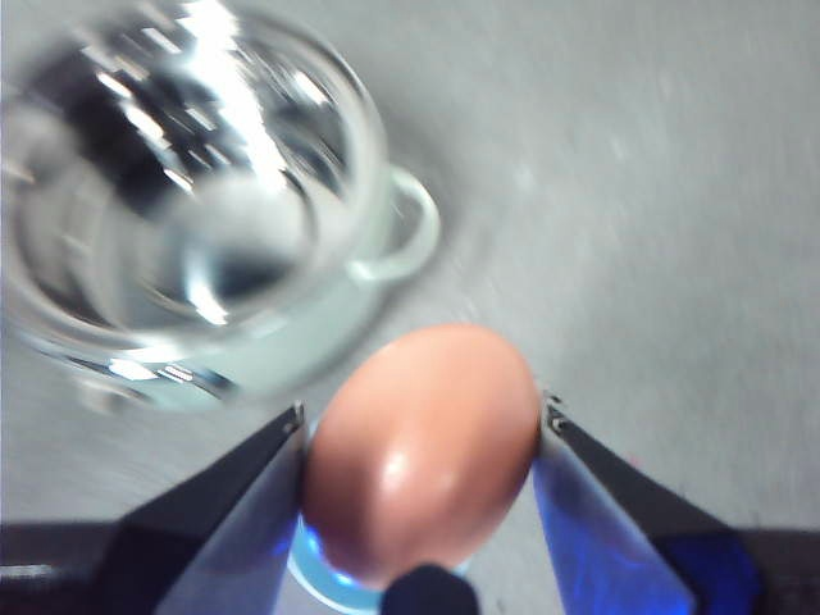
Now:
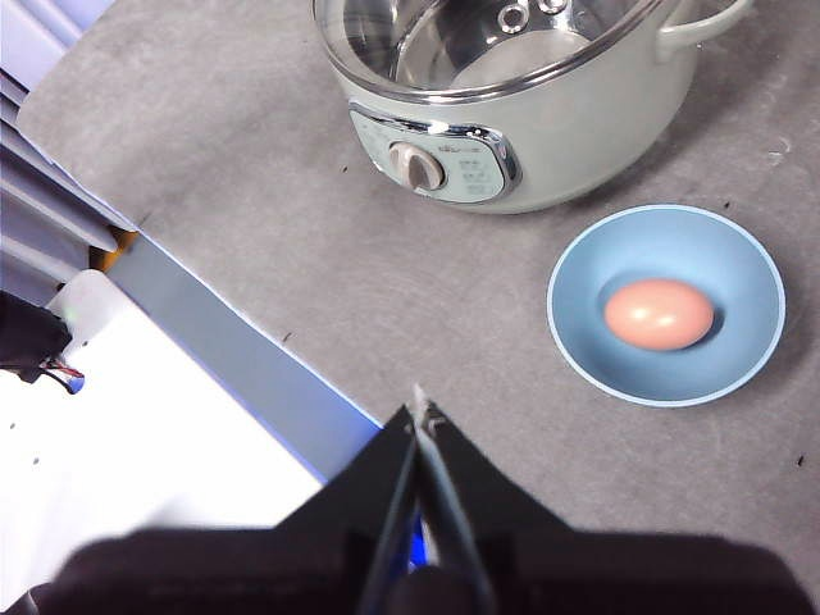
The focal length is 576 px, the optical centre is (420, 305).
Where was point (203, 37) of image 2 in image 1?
out of view
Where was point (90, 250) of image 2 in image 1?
out of view
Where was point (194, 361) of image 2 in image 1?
out of view
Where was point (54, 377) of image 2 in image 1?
out of view
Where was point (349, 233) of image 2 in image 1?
[45, 425]
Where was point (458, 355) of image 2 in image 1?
hidden
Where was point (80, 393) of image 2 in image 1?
out of view
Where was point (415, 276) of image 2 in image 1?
[135, 472]
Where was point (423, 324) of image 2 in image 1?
hidden
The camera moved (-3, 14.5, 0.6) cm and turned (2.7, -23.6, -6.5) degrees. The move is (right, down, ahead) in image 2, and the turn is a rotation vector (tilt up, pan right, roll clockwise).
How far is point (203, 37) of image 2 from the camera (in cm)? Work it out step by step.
Match in image 1: out of view, so can't triangulate
Estimated depth ~ 64.8 cm
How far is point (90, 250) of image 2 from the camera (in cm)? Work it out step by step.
Match in image 1: out of view, so can't triangulate
Estimated depth ~ 163.8 cm
